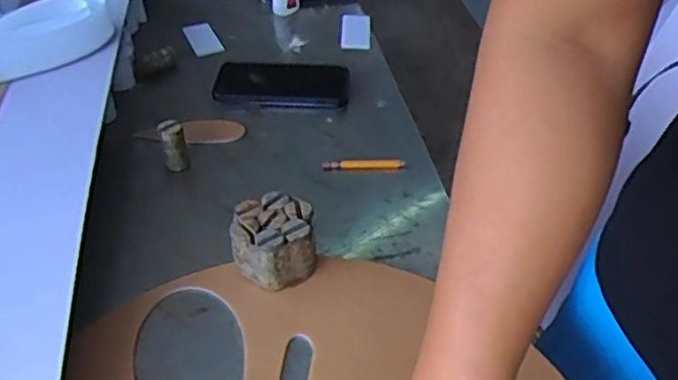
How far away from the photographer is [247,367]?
1.647ft

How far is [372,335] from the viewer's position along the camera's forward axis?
0.525 metres

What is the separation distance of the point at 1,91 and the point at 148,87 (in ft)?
0.530

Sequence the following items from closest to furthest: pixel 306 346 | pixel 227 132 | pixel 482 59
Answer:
pixel 482 59, pixel 306 346, pixel 227 132

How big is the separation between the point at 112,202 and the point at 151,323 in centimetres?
16.9

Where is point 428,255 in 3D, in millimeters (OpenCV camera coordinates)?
(83, 61, 600)

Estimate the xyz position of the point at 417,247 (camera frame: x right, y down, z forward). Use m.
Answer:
(0.073, 0.054, 0.609)

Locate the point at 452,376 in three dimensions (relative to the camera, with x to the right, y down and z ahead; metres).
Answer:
(0.061, 0.100, 0.348)

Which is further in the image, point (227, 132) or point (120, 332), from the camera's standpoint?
point (227, 132)

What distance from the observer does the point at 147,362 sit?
509mm

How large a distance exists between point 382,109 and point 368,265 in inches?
9.81

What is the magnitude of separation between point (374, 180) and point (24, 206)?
0.344m

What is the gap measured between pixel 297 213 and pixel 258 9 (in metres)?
0.524

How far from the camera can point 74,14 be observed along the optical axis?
2.423ft

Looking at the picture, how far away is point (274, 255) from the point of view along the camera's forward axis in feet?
1.761

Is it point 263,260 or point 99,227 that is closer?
point 263,260

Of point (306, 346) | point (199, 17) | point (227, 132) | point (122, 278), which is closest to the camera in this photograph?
point (306, 346)

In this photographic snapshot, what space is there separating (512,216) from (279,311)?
261mm

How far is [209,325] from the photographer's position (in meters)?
0.542

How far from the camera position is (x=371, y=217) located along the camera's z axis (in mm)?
639

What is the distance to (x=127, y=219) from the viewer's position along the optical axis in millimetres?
646

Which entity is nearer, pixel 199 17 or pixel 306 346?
pixel 306 346

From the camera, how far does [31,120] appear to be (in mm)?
689
